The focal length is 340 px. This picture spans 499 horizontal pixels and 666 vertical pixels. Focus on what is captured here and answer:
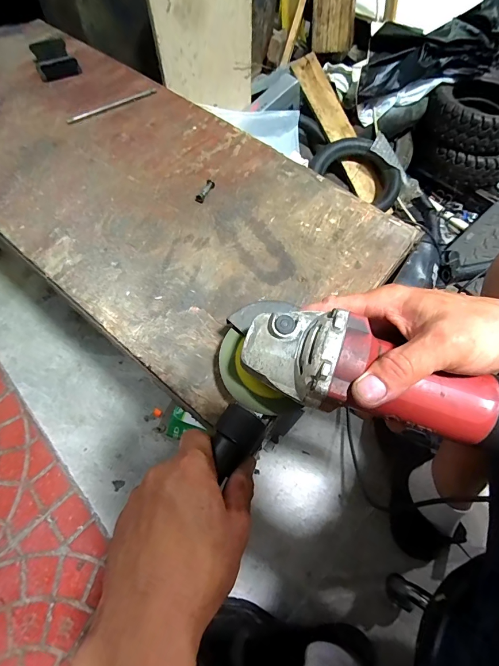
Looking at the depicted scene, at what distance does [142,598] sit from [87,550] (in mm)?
501

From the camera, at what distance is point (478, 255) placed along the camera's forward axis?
854mm

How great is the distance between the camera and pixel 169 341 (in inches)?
13.57

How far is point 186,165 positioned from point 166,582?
1.522 ft

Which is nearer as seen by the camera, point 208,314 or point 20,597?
point 208,314

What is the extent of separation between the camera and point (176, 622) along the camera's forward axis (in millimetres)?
174

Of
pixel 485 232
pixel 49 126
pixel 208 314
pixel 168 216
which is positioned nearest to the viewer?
pixel 208 314

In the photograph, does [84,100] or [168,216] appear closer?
[168,216]

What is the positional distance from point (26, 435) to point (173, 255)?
1.699ft

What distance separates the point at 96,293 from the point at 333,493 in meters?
0.535

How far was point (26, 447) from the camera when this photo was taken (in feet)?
2.111

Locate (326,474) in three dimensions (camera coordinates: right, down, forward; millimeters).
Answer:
(147, 268, 639)

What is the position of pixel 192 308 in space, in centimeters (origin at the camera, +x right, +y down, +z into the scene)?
(-6.2, -2.6, 36.2)

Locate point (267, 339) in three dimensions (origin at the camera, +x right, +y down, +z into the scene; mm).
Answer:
(14, 5, 256)

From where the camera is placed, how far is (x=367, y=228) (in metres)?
0.420

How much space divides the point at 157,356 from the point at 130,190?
23.8 centimetres

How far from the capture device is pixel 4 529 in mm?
592

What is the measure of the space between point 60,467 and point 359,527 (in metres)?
0.553

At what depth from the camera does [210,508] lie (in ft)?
0.725

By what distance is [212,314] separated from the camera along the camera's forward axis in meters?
0.361

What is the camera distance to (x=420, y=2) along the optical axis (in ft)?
3.175

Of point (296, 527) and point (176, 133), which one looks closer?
point (176, 133)

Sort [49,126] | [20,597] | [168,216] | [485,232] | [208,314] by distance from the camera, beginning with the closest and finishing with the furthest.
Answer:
[208,314], [168,216], [49,126], [20,597], [485,232]
